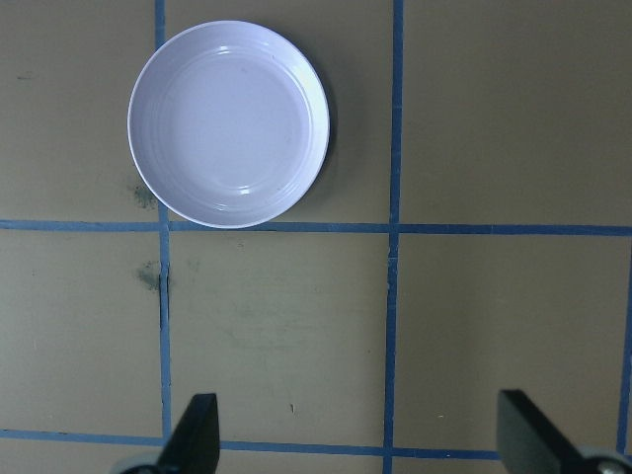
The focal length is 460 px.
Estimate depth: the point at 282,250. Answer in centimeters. 47.6 cm
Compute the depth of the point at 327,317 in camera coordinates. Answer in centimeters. 47.9 cm
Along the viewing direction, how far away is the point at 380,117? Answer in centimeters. 45.9 cm
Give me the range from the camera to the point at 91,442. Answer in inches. 20.0 in
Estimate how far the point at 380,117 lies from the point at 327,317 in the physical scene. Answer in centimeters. 21.3 cm
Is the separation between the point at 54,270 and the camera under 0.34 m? no
